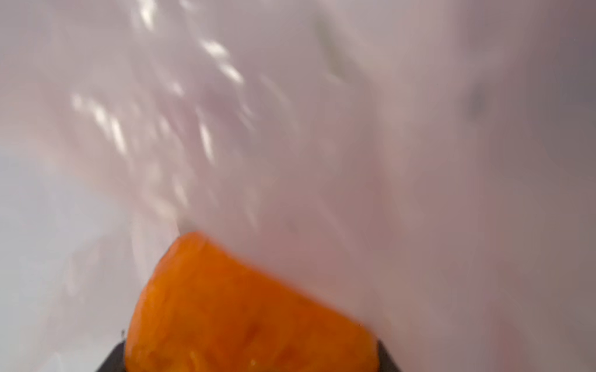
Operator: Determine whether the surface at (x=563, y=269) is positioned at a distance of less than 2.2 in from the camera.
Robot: No.
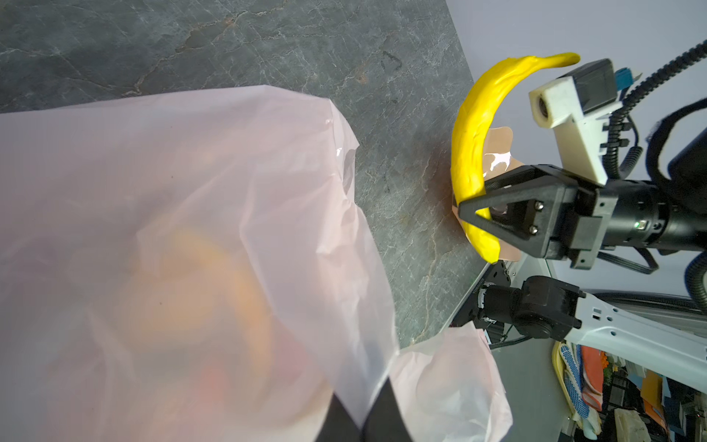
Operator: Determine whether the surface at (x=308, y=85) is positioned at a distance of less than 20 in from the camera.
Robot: Yes.
